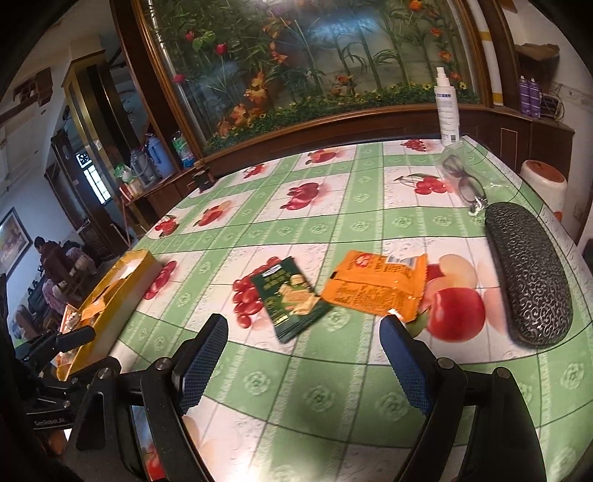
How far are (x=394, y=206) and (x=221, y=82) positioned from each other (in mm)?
1379

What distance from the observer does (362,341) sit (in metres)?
0.16

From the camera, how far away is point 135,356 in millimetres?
214

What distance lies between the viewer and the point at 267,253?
282 millimetres

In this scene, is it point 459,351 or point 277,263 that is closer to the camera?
point 459,351

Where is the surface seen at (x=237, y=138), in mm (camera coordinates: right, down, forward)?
(-402, -728, 1243)

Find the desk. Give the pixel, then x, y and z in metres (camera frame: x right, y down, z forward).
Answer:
(334,230), at (0.038, -0.031, 0.276)

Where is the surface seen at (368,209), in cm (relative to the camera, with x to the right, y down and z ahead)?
(8.6, -6.0, 28.6)

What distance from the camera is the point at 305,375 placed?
0.15 metres

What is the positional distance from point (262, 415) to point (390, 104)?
4.151 feet

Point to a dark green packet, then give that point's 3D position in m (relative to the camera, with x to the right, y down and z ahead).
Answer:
(290,299), at (-0.011, 0.039, 0.203)

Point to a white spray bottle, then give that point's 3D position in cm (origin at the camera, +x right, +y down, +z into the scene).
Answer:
(449,108), at (28.2, -28.4, 30.3)

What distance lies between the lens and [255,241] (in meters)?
0.31

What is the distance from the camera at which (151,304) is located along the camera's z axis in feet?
0.94

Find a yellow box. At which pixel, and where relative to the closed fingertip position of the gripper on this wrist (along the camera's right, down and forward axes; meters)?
[115, 294], offset (-0.285, 0.023, 0.126)

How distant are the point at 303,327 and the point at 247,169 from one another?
550 millimetres

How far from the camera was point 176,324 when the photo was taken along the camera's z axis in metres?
0.24

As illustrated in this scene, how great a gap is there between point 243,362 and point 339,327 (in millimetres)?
87

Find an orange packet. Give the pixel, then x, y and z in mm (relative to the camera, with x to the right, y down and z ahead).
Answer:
[376, 284], at (61, 24, 181)

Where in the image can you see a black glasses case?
(526, 274)

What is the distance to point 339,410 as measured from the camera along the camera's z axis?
0.13 m

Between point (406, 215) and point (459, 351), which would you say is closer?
point (459, 351)

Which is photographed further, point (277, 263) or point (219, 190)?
point (219, 190)
